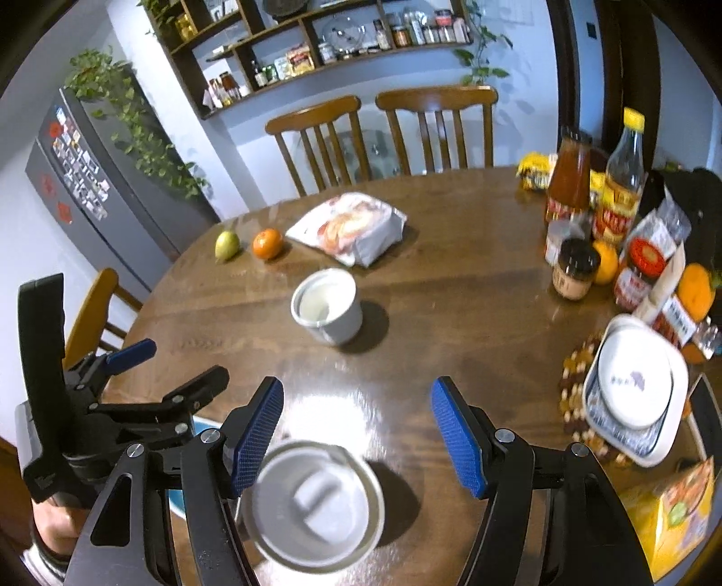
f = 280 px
Can you tell me whether the spot at pixel 201,133 or the spot at pixel 299,352 is closer to the camera?
(1) the spot at pixel 299,352 (2) the spot at pixel 201,133
(1)
The spot at pixel 549,315 — depth?
(1) 9 cm (2) 30 cm (3) 5 cm (4) 16 cm
(2)
What's the camera depth reading for the spot at pixel 229,171?
(1) 176 cm (2) 247 cm (3) 126 cm
(3)
Let me check the distance from the spot at pixel 230,332 to the spot at pixel 534,329.
(1) 31 cm (2) 21 cm (3) 46 cm
(3)
